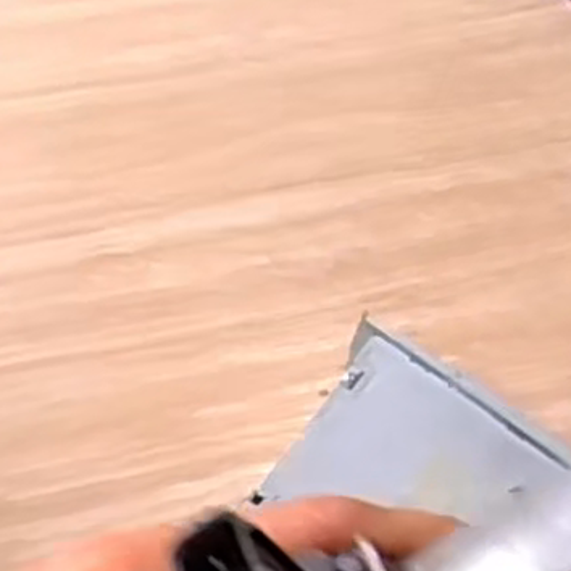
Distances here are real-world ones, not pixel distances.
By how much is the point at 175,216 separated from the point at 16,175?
104 mm

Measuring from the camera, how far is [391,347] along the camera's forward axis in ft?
1.856

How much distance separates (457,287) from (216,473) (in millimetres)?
188

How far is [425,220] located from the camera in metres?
0.705

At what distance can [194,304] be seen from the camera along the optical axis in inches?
26.90

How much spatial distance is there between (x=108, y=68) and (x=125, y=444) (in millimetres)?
255

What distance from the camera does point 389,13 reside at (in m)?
0.747

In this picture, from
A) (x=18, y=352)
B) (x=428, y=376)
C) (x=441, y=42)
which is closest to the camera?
(x=428, y=376)

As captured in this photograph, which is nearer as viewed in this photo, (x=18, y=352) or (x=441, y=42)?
(x=18, y=352)

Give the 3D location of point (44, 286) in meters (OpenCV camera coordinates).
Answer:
(-0.144, 0.001, 0.686)

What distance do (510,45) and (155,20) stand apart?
0.233 meters

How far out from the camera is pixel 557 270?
70.7cm

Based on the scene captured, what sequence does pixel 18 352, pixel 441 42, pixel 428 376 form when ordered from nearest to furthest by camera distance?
pixel 428 376, pixel 18 352, pixel 441 42

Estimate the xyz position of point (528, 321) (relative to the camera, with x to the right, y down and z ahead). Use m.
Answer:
(0.150, 0.023, 0.693)

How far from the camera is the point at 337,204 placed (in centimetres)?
70.7

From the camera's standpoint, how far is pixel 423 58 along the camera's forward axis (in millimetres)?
740

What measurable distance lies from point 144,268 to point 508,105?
0.255 meters

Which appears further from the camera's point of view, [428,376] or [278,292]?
[278,292]

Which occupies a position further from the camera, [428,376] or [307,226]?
[307,226]

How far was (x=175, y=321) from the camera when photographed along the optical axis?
679 mm

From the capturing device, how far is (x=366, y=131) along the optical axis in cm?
72.4

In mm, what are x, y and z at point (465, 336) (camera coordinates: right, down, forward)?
(110, 31, 686)

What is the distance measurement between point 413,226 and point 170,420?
192 mm
